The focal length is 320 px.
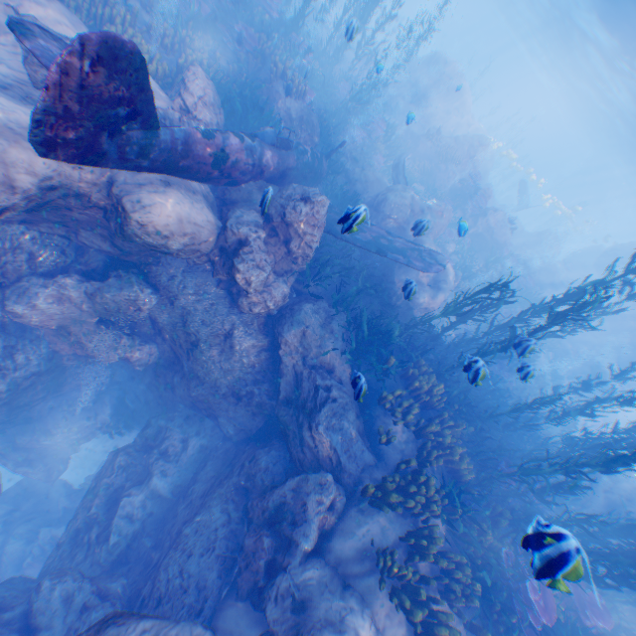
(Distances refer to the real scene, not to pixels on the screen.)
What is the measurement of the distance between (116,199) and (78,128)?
2.37 m

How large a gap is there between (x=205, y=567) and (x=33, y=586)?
462 cm

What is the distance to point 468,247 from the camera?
20.1m

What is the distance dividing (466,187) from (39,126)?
22473mm

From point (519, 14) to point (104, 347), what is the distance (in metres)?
56.1

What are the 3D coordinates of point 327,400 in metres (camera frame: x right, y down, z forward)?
(0.24, 2.13, 8.15)

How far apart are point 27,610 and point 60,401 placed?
7.21 meters

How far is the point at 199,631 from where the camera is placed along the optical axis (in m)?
4.98

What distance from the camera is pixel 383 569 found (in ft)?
20.5

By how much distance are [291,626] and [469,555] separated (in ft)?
15.2

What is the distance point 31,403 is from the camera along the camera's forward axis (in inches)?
404

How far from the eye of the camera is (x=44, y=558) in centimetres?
1193

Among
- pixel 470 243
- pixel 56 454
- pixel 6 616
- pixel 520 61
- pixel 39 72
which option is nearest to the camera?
pixel 39 72

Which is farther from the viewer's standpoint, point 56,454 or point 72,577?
point 56,454

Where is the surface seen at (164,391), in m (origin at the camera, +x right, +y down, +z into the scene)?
(-5.53, 2.63, 11.45)

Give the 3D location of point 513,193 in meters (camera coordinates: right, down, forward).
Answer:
(35.25, -22.51, 57.41)

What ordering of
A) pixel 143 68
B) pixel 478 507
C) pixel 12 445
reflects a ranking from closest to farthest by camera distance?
1. pixel 143 68
2. pixel 478 507
3. pixel 12 445

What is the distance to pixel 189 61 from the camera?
10.5 m

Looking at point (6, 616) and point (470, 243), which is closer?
point (6, 616)

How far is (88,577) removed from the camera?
723 cm

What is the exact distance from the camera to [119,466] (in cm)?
988

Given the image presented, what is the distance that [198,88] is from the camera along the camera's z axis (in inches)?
340

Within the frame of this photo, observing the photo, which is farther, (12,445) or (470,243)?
(470,243)
